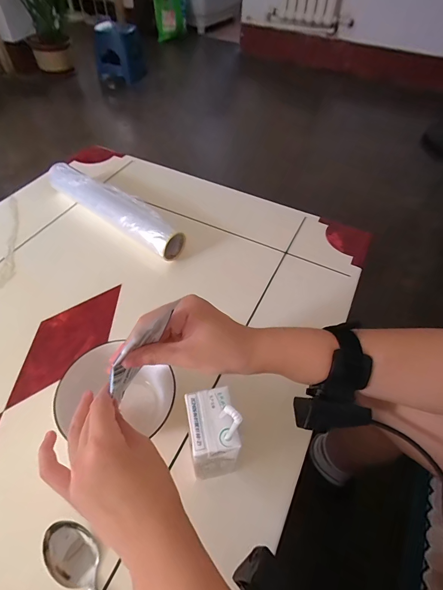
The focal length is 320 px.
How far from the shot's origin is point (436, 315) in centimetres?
106.8

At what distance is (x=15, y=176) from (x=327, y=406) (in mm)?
1548

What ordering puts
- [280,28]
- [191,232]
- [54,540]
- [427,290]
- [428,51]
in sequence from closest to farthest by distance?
[54,540] < [191,232] < [427,290] < [428,51] < [280,28]

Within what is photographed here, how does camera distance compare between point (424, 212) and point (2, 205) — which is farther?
point (424, 212)

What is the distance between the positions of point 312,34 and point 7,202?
2.411 m

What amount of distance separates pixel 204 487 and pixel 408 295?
39.14 inches

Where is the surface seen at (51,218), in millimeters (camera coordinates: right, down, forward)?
(-290, -132, 546)

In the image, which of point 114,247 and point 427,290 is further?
point 427,290

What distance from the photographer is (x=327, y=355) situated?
293 mm

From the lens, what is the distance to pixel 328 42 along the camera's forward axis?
2137 millimetres

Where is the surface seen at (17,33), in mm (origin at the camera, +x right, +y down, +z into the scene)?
(-1180, -1516, 1851)

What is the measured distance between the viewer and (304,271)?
548 mm

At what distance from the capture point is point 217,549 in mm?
279

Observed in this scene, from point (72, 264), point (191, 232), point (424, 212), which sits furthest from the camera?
point (424, 212)

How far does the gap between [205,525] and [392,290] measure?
3.237 feet

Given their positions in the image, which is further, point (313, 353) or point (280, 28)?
point (280, 28)

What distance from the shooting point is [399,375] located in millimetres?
293

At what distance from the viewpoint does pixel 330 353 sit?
0.962 ft

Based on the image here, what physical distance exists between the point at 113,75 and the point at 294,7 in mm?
1297

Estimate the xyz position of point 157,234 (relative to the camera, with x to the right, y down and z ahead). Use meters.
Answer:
(-0.099, -0.093, 0.491)

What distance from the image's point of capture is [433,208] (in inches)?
55.14

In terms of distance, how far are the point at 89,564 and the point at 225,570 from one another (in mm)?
117

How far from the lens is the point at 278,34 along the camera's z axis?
7.476 feet
